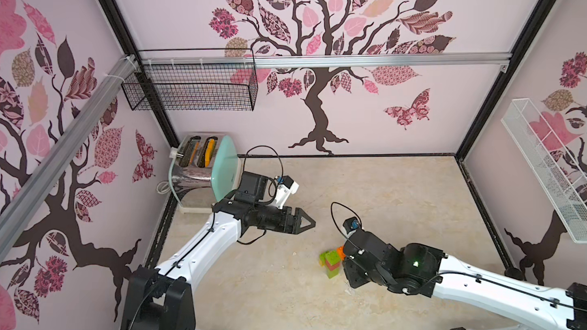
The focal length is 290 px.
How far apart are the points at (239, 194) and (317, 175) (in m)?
0.540
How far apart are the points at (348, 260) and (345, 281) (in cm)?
27.6
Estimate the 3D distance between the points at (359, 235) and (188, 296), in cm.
31.3
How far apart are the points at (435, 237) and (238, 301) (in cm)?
67.5
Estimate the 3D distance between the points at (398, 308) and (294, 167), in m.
0.640
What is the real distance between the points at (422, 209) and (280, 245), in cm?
53.0
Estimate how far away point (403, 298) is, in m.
0.863
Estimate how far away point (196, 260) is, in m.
0.488
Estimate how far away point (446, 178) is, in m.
1.171
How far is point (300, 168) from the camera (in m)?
1.217
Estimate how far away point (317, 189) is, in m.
1.130
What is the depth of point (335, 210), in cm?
106.4
